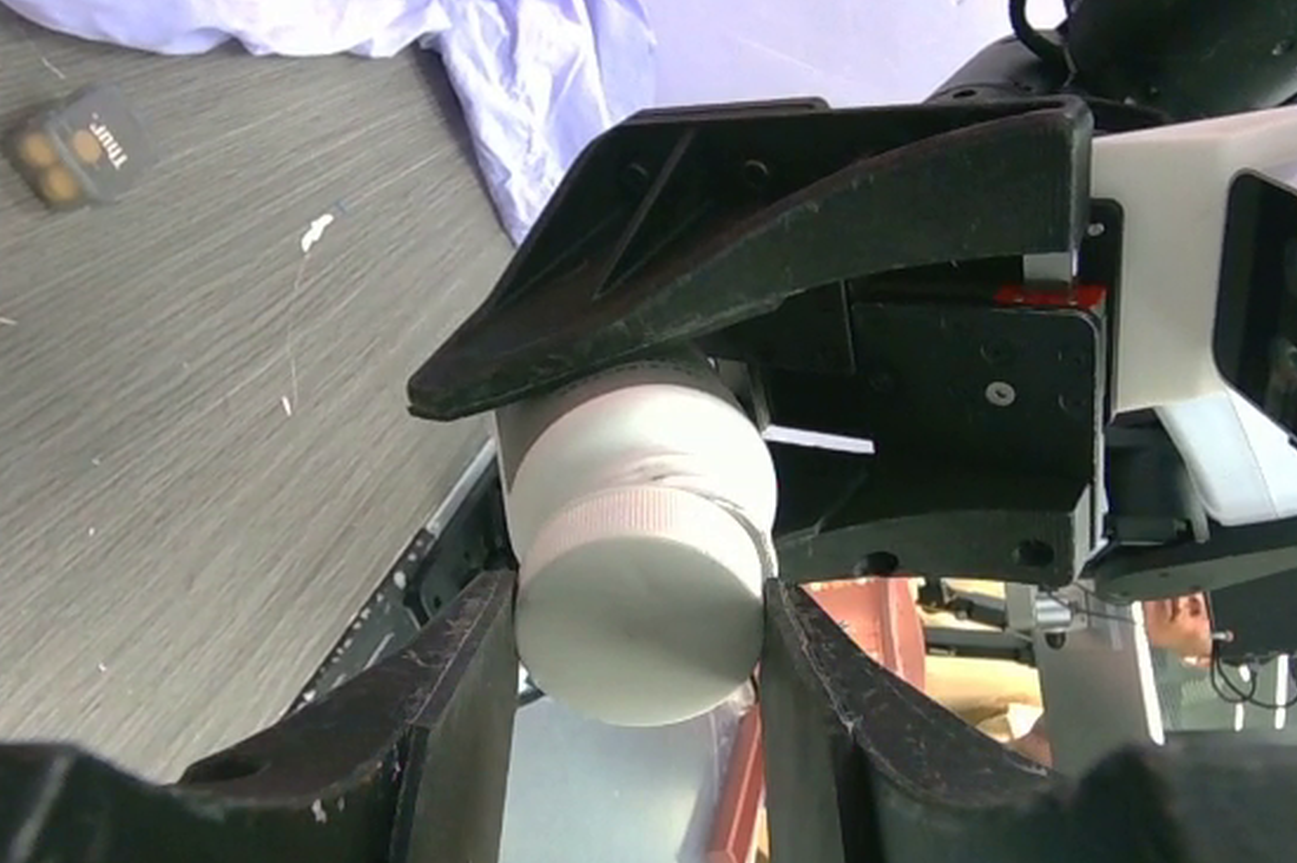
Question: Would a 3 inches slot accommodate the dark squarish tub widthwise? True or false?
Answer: true

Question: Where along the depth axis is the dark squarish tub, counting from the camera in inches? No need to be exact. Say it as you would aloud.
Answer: eleven inches

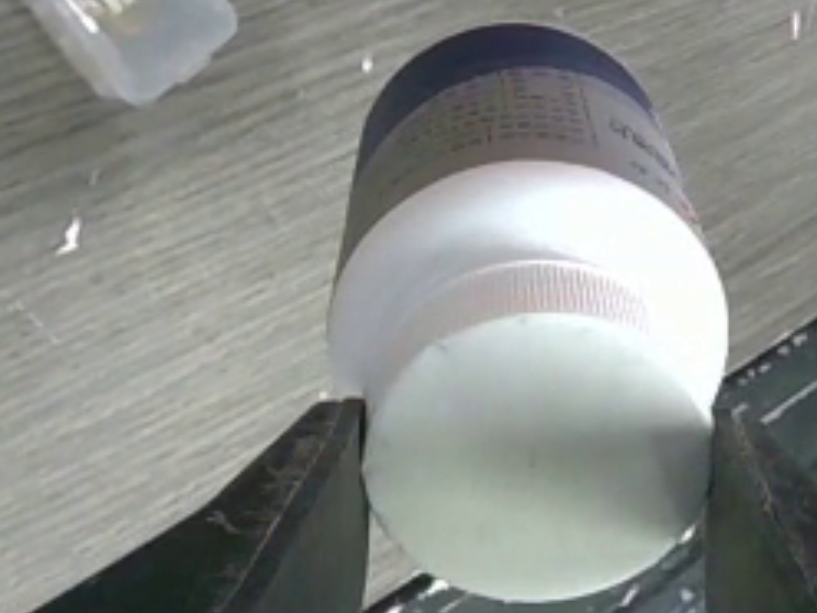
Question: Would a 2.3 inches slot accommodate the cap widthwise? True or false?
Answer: true

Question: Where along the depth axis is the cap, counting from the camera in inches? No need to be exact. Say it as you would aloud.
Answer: five inches

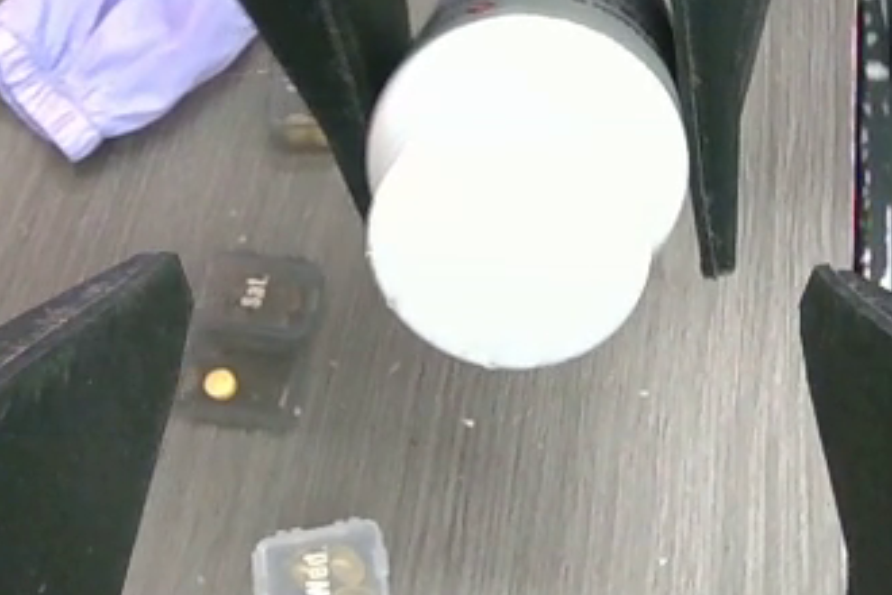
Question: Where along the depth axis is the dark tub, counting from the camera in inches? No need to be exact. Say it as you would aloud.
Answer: fourteen inches

